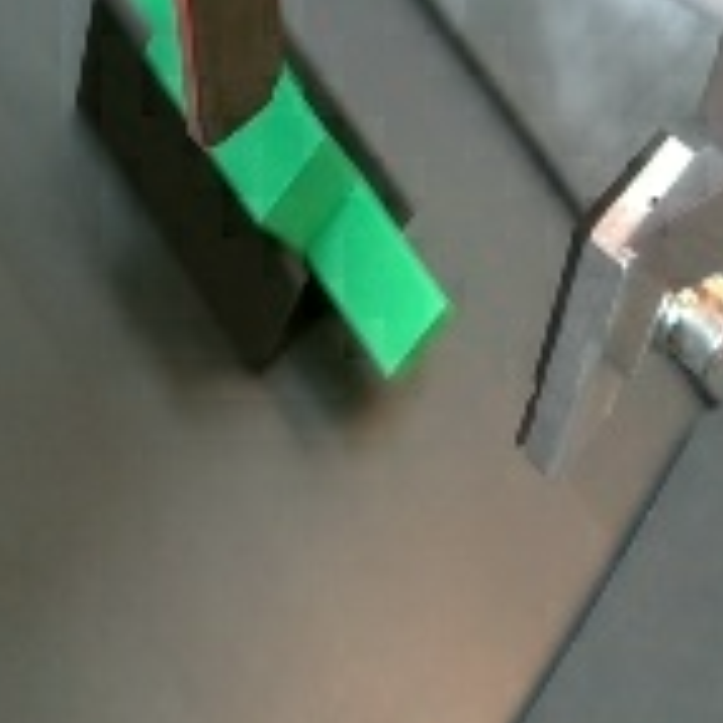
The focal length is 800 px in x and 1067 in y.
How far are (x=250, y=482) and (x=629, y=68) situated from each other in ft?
0.994

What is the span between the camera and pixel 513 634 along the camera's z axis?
327 mm

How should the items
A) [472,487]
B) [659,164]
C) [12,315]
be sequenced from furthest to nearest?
[472,487] → [12,315] → [659,164]

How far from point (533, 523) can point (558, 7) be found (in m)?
0.242

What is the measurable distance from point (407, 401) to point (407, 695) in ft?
0.327

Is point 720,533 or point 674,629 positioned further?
point 720,533

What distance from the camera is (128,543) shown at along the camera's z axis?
0.268 metres

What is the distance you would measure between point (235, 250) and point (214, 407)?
0.046 m

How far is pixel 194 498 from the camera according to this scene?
0.286 m

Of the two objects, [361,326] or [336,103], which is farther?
[336,103]

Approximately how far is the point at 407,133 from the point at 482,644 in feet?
0.694

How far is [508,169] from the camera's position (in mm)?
461

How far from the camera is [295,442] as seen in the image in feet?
1.039

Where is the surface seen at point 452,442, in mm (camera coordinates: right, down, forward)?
(40, 27, 355)

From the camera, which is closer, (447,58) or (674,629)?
(674,629)

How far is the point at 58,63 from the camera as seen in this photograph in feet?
1.117

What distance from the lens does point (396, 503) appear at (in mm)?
327

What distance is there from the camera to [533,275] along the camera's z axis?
16.99 inches

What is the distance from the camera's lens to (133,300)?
309 millimetres

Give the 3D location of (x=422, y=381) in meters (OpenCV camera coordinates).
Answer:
(0.027, 0.007, 0.362)

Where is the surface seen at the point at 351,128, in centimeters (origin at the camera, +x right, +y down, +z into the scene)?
(-0.5, -7.7, 35.4)

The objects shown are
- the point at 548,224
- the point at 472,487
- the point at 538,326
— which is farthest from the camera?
the point at 548,224

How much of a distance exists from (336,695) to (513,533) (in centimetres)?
10.8
